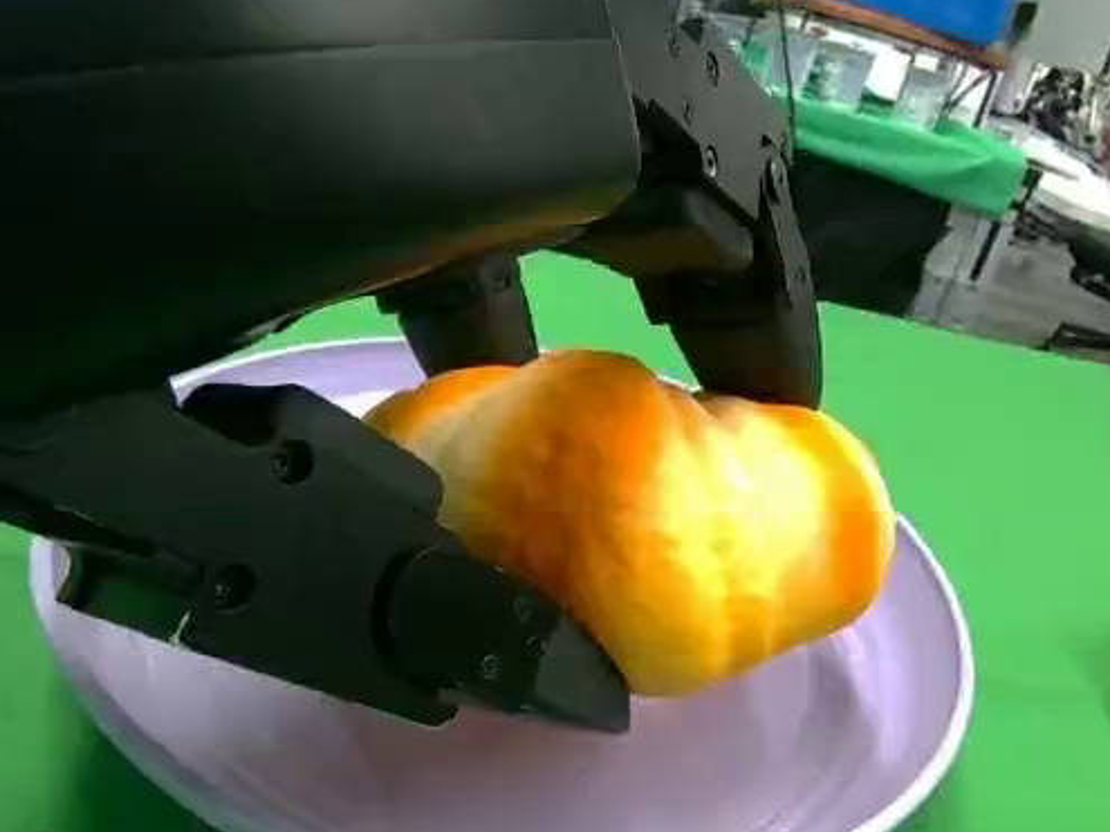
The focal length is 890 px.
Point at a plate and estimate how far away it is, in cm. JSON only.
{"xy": [747, 786], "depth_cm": 17.1}
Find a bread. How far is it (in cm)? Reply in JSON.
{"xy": [714, 534], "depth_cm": 12.8}
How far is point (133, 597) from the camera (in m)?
0.082
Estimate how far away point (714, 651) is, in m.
0.128
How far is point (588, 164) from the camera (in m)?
0.083
